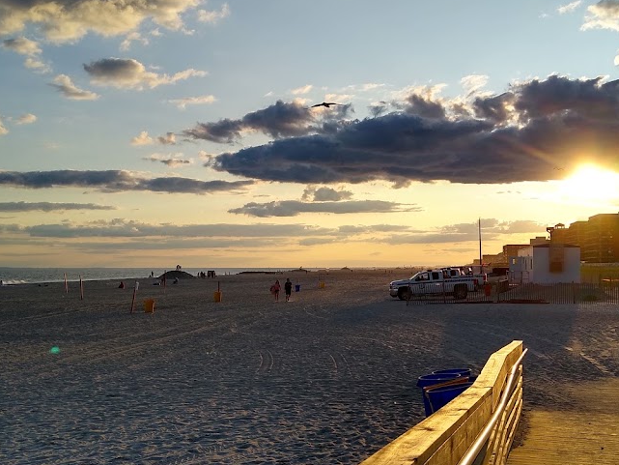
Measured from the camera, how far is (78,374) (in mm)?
15251

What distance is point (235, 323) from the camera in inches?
1075

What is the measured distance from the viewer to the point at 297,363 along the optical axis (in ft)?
53.4

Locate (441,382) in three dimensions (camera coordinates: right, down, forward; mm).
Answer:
(1814, 2056, 8925)

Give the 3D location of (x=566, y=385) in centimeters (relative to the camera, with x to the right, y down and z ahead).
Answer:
(490, 292, 1234)

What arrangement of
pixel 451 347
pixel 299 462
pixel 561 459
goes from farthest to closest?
pixel 451 347 > pixel 299 462 > pixel 561 459

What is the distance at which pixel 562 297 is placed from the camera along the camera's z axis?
124 ft

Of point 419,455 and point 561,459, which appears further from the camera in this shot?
point 561,459

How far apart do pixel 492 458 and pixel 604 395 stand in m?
6.39

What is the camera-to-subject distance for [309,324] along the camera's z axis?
1039 inches

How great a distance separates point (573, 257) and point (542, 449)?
1620 inches

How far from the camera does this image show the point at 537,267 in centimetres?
4537

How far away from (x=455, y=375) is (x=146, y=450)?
4.33 metres

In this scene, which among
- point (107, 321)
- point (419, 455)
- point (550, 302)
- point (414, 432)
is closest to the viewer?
point (419, 455)

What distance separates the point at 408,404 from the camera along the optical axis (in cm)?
1137

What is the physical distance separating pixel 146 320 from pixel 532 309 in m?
18.3

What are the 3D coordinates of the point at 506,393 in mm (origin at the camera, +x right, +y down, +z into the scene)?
(2224, 1824, 7319)

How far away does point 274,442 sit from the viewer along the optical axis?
355 inches

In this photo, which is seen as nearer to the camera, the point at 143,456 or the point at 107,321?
the point at 143,456

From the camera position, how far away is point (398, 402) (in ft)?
37.8

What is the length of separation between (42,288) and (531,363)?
231 ft

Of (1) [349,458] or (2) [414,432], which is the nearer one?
(2) [414,432]

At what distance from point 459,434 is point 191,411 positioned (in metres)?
7.75
